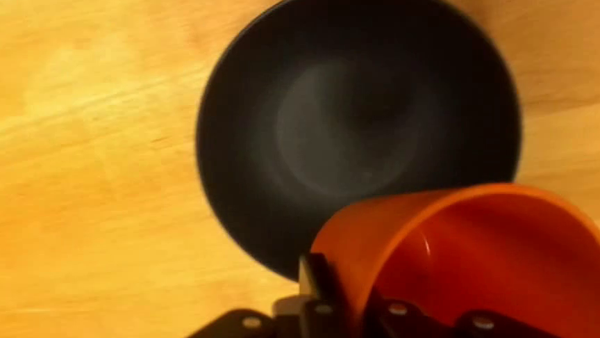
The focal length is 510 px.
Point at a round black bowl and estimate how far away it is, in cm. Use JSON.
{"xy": [360, 108], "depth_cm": 33.1}
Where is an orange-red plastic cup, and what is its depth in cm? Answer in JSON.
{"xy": [487, 245], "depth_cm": 19.3}
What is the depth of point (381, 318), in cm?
12.4
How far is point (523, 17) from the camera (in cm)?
29.5
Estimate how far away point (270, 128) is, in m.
0.342
